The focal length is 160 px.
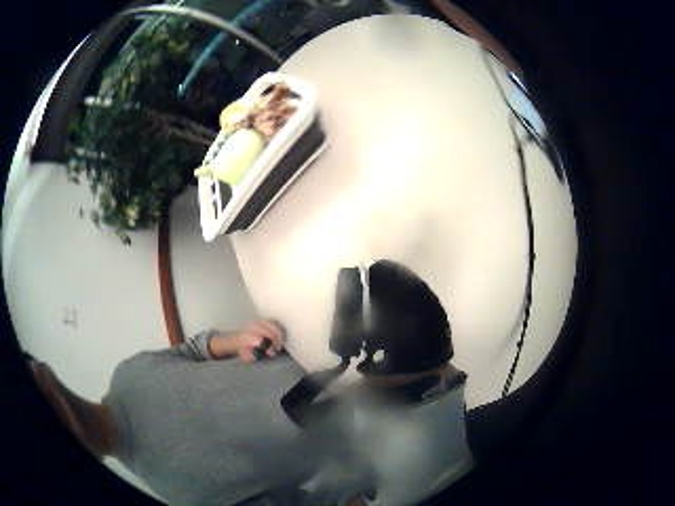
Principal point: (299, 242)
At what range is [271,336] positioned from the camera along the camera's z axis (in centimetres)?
30.6
